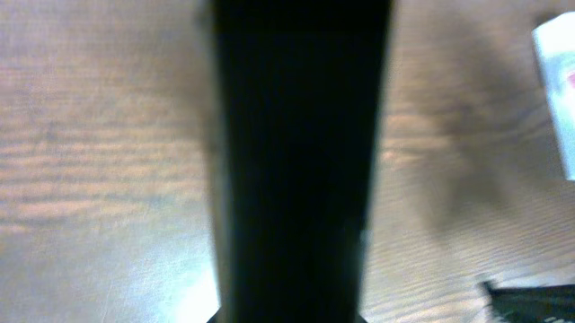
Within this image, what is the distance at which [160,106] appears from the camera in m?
0.263

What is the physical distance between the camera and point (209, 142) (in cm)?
27.1

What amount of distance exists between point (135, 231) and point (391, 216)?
24.8 centimetres

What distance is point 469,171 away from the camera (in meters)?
0.336

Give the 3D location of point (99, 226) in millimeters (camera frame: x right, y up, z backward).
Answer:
(-161, -55, -245)

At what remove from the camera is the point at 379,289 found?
0.983ft

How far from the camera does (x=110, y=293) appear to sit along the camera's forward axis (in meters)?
0.243

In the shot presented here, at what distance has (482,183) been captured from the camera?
33.9 centimetres

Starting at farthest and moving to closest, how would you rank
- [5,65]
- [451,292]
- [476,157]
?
[476,157] > [451,292] > [5,65]

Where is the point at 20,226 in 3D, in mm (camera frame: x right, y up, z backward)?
(-216, -52, -232)

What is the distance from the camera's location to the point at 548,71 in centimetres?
36.5

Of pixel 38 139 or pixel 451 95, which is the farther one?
pixel 451 95

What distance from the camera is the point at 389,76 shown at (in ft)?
1.053

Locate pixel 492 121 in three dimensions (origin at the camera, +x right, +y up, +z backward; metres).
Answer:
(0.245, 0.049, -0.350)

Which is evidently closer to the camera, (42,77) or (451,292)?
(42,77)

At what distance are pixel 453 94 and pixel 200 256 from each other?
1.069ft

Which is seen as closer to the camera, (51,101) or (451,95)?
(51,101)

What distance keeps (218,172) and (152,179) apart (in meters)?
0.058

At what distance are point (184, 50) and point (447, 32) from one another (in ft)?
0.985

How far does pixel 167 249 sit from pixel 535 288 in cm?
29.8

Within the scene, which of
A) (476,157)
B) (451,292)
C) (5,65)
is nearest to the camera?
(5,65)

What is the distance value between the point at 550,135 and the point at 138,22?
0.492 metres

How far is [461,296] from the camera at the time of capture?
1.055 ft
